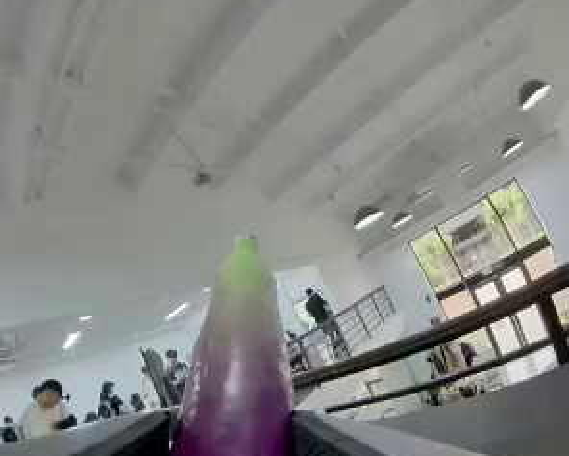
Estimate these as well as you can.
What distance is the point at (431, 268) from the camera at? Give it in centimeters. Maybe 794.3 centimeters.
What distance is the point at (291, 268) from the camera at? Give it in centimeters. Maybe 606.1 centimeters.
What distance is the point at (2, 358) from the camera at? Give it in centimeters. Maybe 416.6 centimeters.
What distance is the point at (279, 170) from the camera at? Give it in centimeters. Maybe 551.8 centimeters.
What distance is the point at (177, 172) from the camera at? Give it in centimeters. Maybe 400.5 centimeters.
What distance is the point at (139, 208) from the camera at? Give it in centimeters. Maybe 355.2 centimeters.
